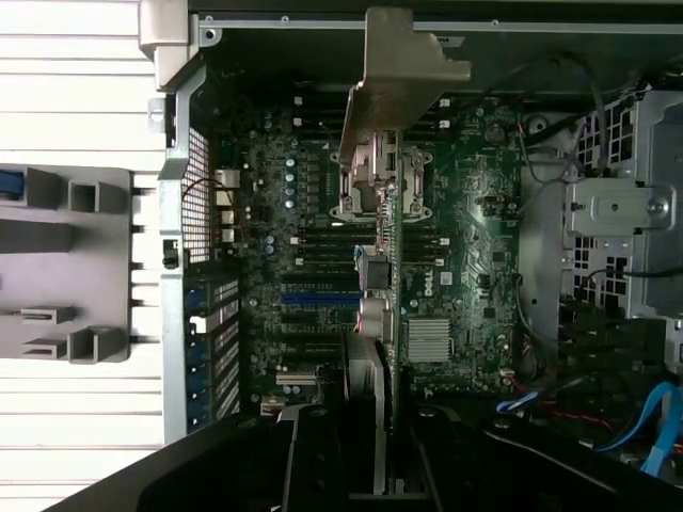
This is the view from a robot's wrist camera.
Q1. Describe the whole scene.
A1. A black gripper holds a circuit card with a metal bracket, seen edge-on, above an open computer case. Inside the case is a green motherboard with slots and a heatsink, with cables and metal framework to the right. On the left, a grey tray with raised holders sits on a white slatted surface.

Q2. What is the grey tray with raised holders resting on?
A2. A white slatted surface

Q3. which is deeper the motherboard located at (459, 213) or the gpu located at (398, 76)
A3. motherboard

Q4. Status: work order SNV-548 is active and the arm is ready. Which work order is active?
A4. The active work order is SNV-548.

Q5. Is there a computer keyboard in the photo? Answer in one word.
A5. No

